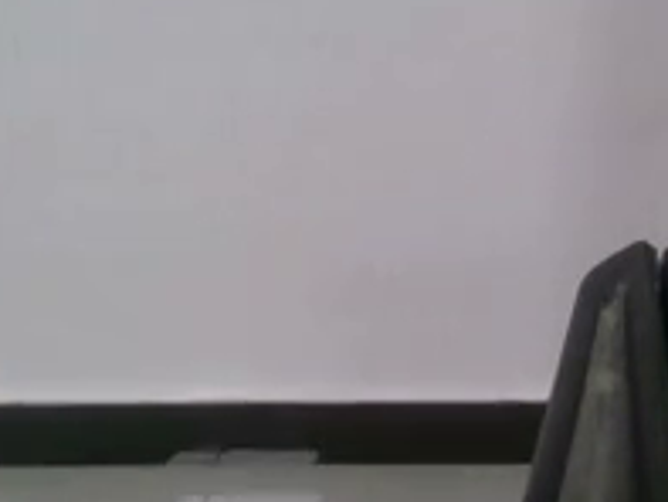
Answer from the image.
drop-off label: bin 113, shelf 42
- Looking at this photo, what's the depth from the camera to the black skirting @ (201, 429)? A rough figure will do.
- 75 cm or so.
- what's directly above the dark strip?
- a plain pale wall or panel
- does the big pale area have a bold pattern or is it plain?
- it's plain
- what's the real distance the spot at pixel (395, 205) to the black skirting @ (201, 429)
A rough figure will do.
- Somewhere around 22 cm.
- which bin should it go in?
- bin 113
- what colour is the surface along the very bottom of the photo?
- greyish
